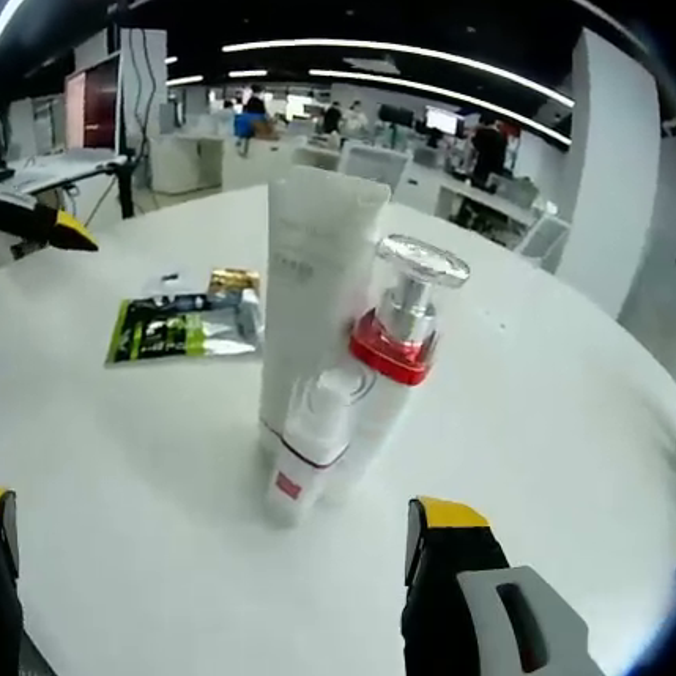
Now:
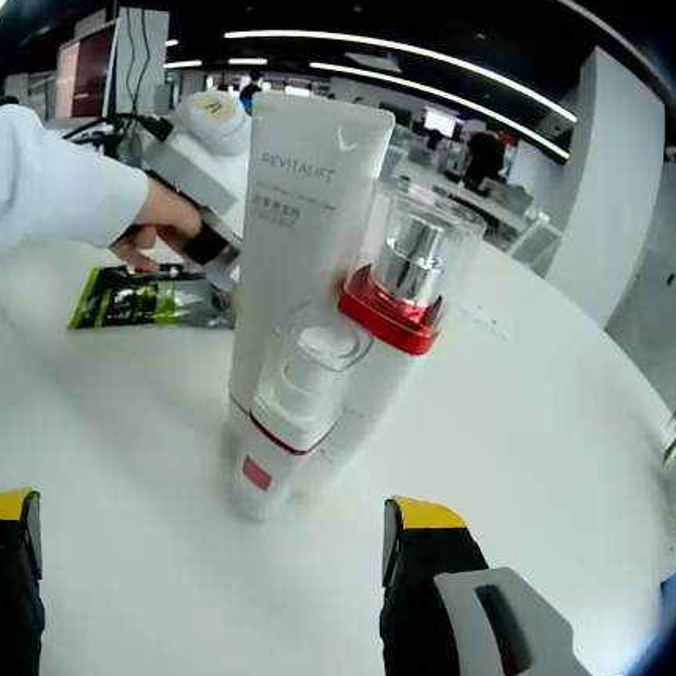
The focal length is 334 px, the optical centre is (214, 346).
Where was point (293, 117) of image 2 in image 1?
[304, 189]
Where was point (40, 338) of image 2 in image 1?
[78, 369]
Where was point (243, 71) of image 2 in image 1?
[244, 84]
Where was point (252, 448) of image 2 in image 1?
[283, 463]
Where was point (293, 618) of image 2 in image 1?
[322, 609]
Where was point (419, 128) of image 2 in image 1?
[422, 127]
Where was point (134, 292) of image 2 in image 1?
[164, 324]
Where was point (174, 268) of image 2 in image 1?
[199, 298]
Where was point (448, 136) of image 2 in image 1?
[451, 133]
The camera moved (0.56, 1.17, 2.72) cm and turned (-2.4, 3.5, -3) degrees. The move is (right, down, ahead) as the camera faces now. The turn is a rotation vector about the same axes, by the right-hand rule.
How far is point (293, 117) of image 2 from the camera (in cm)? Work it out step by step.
In image 1: (304, 189)
Lens distortion: too large to triangulate
Depth: about 9.4 cm
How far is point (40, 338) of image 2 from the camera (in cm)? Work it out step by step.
In image 1: (78, 369)
Lens distortion: too large to triangulate
Depth: about 26.3 cm
